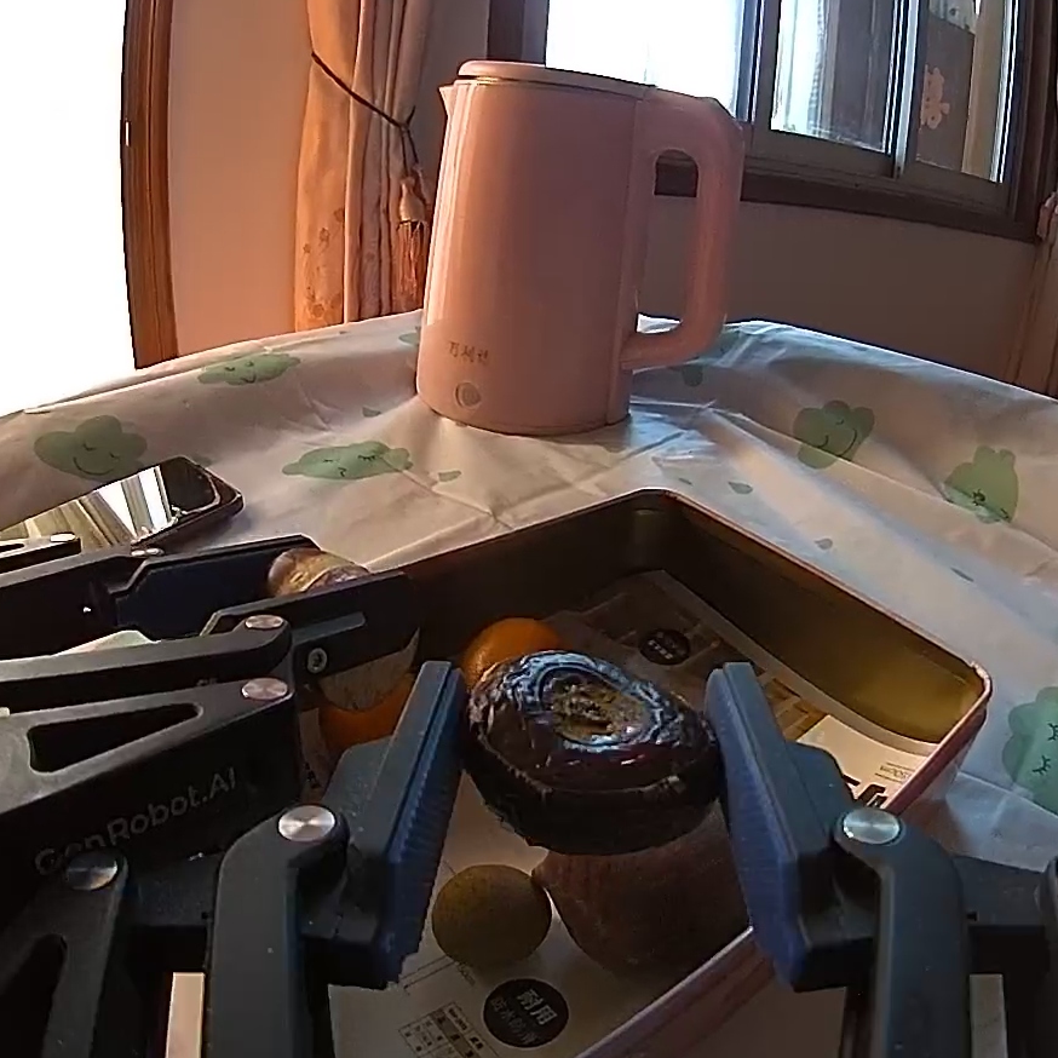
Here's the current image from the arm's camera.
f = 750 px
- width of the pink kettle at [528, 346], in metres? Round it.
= 0.17
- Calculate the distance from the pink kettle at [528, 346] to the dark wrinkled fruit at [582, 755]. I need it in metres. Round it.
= 0.34
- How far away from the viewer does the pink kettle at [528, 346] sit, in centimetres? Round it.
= 42
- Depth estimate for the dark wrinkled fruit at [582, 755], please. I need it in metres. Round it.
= 0.10
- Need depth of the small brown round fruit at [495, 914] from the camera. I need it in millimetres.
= 143
